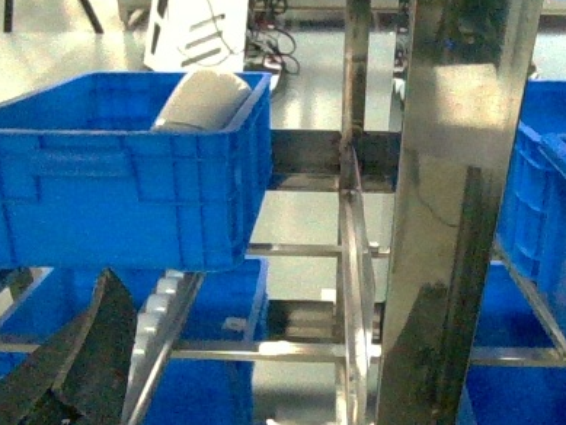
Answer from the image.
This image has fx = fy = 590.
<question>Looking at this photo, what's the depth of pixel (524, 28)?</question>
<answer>Around 16.8 cm.</answer>
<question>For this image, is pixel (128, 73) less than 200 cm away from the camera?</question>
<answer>Yes.</answer>
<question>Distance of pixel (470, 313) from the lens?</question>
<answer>Around 24.1 cm.</answer>
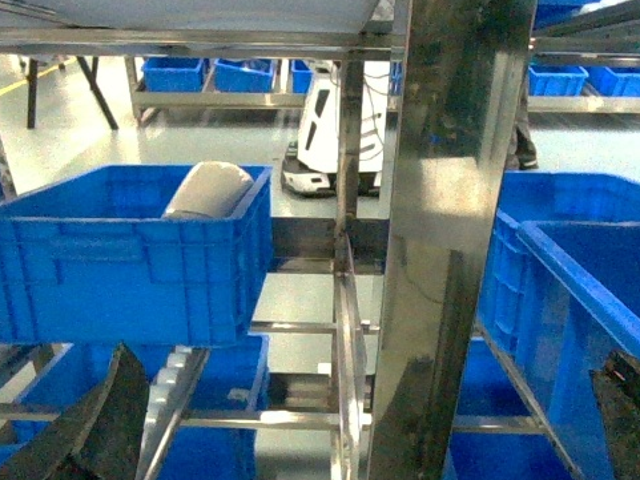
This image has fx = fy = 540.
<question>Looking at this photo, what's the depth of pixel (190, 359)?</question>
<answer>Around 65.9 cm.</answer>
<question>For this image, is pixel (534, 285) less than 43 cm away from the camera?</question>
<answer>No.</answer>
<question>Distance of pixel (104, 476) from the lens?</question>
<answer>Around 8.1 cm.</answer>
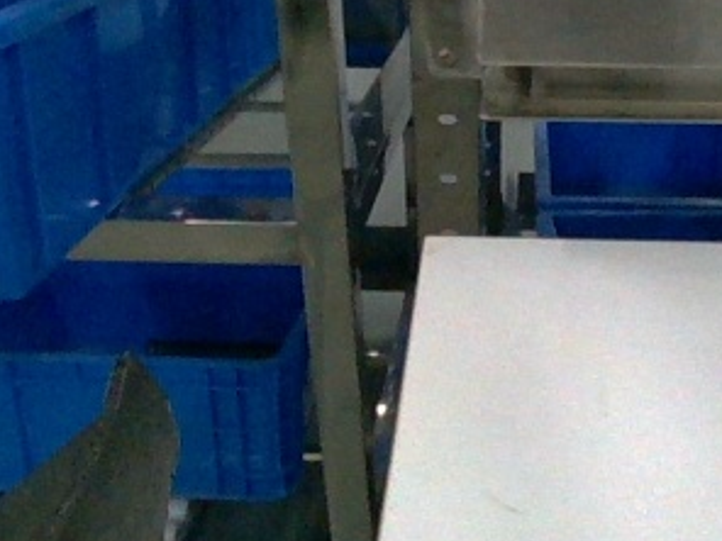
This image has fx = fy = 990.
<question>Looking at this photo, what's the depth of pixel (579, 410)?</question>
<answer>Around 47.4 cm.</answer>
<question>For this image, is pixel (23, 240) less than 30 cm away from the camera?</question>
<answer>No.</answer>
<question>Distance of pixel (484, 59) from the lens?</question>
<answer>Around 53.0 cm.</answer>
